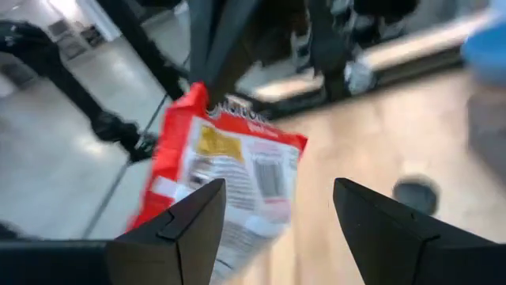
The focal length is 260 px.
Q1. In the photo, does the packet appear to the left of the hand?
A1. yes

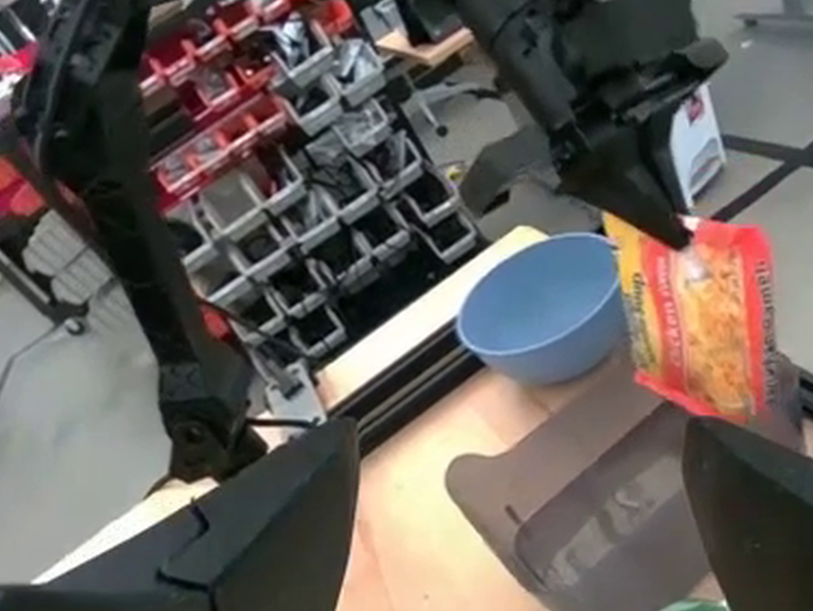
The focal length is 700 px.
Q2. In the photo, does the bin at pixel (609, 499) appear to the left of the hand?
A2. no

